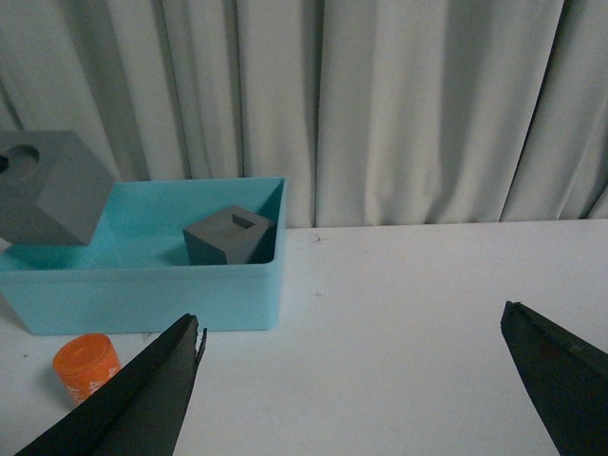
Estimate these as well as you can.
Can you tell how far pixel (360, 441) is from the camera?
Options: 337mm | 518mm

337mm

Tell me the distance from the viewpoint to pixel (421, 423).
Options: 349mm | 192mm

349mm

How distant is pixel (360, 441) from pixel (555, 280)?
Options: 367mm | 774mm | 174mm

367mm

Pixel (291, 147) is how far from the camera?
Options: 577mm | 293mm

577mm

Depth to pixel (369, 292), please.
Options: 235mm | 509mm

509mm

Give the depth of pixel (313, 394) relative to the camera.
Options: 578mm | 378mm

378mm

